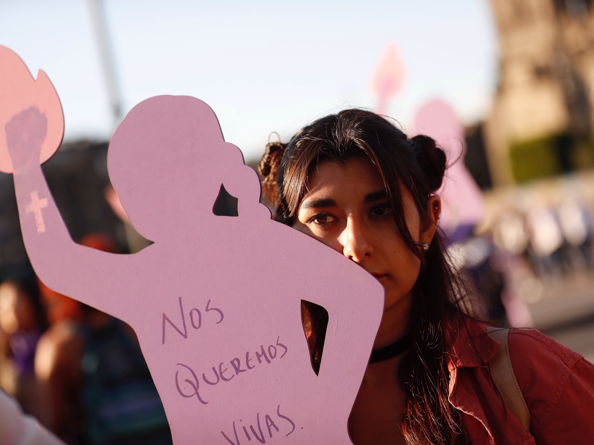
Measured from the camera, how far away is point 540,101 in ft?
86.8

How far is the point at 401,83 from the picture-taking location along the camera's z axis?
273 centimetres

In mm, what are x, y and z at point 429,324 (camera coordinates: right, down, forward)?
(310, 239, 1442)

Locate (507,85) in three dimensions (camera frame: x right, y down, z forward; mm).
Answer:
(9416, -6114, 27415)

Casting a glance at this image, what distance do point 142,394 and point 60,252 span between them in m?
1.63

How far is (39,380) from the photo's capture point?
302cm

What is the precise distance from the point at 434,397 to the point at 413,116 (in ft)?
7.00

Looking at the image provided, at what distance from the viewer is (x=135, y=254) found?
1.23 m

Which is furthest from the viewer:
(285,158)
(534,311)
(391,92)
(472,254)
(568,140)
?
(568,140)

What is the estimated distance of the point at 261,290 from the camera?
119 centimetres

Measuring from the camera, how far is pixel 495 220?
13.4 m

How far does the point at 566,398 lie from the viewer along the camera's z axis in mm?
1250

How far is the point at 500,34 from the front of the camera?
27419 millimetres

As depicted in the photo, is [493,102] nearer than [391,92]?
No

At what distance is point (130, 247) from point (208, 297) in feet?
21.7

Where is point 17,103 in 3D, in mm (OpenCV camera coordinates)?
(-560, -239, 1242)

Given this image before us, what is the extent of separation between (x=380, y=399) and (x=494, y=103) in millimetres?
28670

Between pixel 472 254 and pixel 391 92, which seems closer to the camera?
pixel 391 92

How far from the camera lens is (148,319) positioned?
3.99ft

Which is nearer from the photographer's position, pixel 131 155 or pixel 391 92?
pixel 131 155

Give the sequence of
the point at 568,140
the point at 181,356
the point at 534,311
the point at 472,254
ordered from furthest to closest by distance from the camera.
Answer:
the point at 568,140 → the point at 534,311 → the point at 472,254 → the point at 181,356

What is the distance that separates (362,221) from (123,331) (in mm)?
1927

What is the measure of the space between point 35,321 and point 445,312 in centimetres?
295
